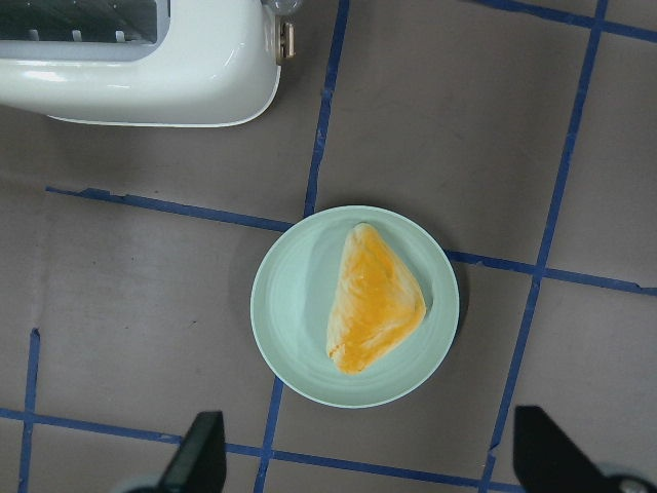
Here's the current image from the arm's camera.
distance from camera to the spot at x=311, y=353 (centimeters): 47.2
depth at the spot at x=440, y=90 (centimeters): 44.6
the spot at x=578, y=467 distance from viewpoint (centimeters): 11.1
the spot at x=630, y=83 depth estimate (centimeters): 45.0
sensor-to-spot at x=296, y=471 distance (centimeters): 49.9
dist the spot at x=354, y=202 to the spot at x=578, y=467 (centimeters): 36.2
